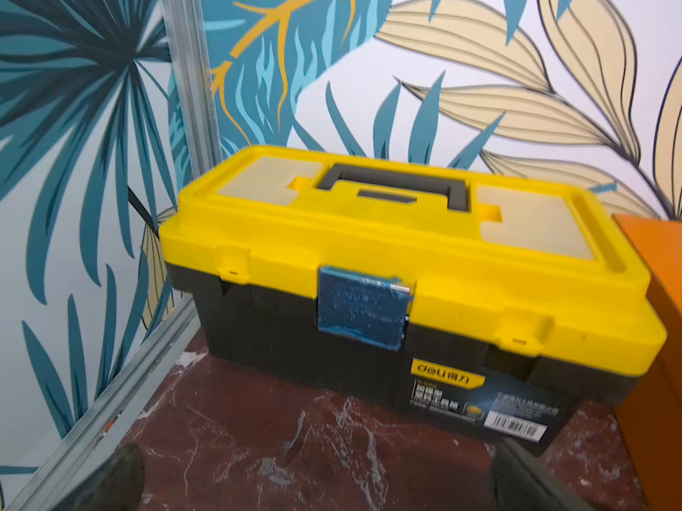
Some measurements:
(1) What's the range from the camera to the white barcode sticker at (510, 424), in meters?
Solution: 0.282 m
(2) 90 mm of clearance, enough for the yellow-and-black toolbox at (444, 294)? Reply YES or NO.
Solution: NO
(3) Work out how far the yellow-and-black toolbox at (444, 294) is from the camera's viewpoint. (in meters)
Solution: 0.229 m
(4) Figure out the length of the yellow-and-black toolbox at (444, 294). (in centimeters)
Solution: 32.7 cm
